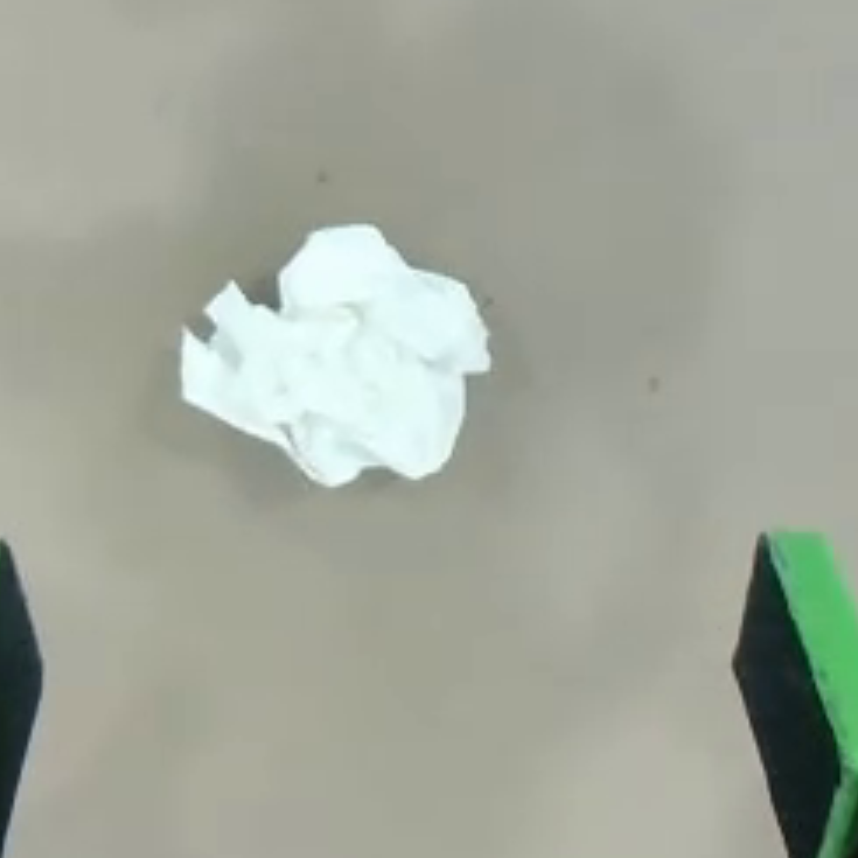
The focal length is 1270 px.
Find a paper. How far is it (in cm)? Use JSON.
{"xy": [344, 376], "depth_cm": 25.9}
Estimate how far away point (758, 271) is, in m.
0.281
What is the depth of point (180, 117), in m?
0.258
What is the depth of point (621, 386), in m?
0.282
